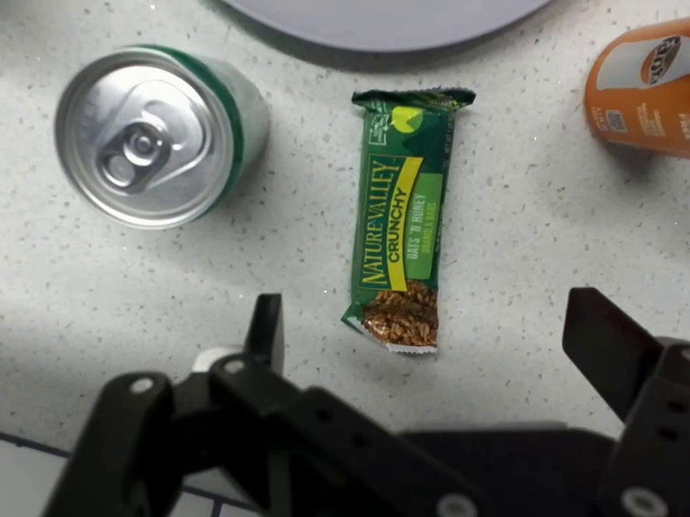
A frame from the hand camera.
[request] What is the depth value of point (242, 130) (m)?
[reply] 0.165m
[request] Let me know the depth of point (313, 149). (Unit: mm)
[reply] 262mm
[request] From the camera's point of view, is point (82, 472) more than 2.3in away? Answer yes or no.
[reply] Yes
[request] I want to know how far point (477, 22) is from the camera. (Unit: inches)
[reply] 9.3in
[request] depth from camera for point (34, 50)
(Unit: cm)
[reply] 24.1cm
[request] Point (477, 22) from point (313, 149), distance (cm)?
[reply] 9.5cm
